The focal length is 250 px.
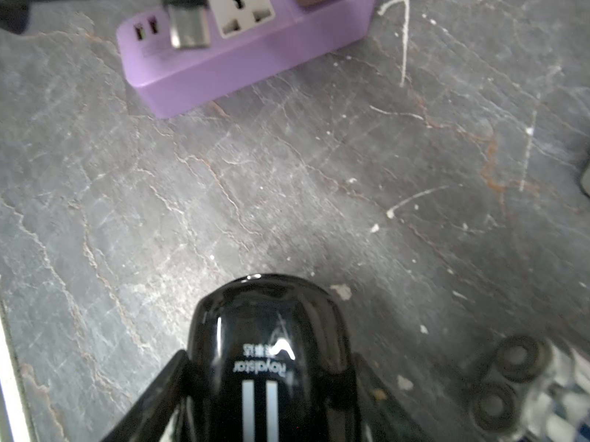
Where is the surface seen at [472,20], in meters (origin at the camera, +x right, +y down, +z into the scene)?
(0.117, -0.124, 0.176)

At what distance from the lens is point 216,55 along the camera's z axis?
14.0 cm

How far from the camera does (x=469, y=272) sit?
0.477 feet

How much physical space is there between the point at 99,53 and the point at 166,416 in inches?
9.26

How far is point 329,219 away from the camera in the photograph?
15.1 centimetres

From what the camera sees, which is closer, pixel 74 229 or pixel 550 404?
pixel 550 404

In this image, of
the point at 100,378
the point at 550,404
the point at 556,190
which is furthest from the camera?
the point at 556,190

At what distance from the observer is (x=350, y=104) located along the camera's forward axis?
16.6 centimetres

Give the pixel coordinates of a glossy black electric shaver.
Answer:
(264, 317)

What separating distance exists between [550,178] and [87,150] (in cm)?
29.1

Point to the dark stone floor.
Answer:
(200, 192)

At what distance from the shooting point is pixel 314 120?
0.164m

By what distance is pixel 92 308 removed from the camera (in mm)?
141

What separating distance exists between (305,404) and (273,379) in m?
0.011

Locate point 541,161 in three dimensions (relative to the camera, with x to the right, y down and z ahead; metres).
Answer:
(0.141, -0.032, 0.157)

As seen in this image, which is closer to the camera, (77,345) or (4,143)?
(77,345)

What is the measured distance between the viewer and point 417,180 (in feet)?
0.511

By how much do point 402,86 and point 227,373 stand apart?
18.0 cm

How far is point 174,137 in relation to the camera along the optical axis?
163 mm
